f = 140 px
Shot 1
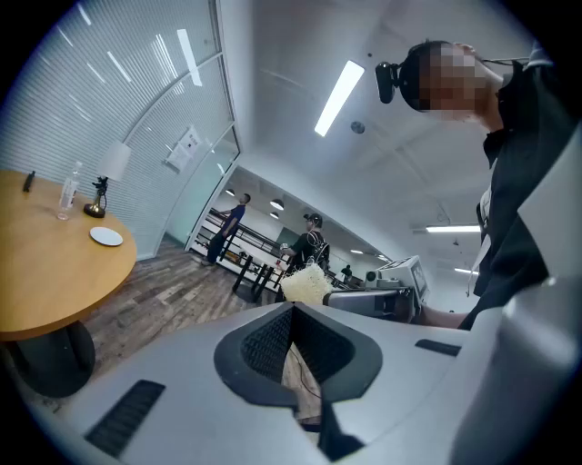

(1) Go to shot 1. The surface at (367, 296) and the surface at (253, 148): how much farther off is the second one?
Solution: 257 centimetres, approximately.
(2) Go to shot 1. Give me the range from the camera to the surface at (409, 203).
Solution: Estimated at 255 centimetres.
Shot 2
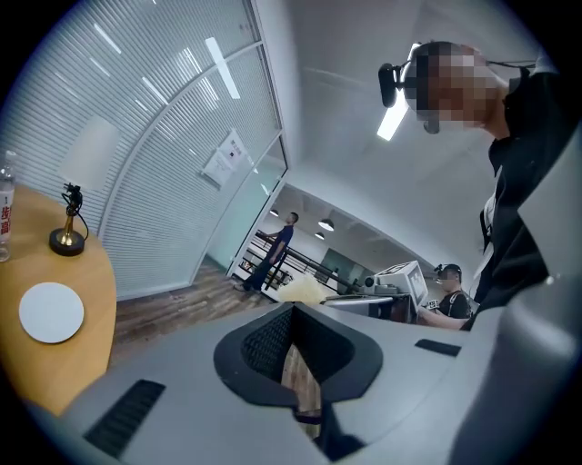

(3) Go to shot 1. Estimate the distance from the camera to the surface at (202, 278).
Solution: It's about 189 centimetres away.
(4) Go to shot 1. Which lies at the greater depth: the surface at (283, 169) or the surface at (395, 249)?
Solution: It would be the surface at (395, 249).
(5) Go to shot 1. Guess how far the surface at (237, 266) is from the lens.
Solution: Depth: 316 centimetres.
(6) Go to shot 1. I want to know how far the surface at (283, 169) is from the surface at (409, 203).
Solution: That's roughly 303 centimetres.
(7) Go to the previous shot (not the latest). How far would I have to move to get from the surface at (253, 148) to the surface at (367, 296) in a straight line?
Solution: approx 339 centimetres
